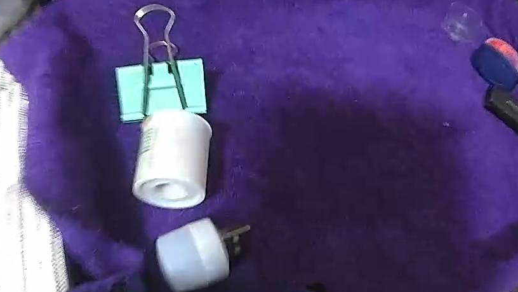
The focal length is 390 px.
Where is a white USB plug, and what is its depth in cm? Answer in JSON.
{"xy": [197, 255], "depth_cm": 13.6}
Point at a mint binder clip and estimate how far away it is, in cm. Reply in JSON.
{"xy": [162, 84], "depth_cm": 17.9}
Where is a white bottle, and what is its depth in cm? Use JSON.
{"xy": [172, 161], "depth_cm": 14.7}
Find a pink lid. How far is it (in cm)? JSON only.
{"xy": [499, 61], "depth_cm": 19.5}
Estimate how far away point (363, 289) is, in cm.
15.1
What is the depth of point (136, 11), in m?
0.196
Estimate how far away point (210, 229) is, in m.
0.140
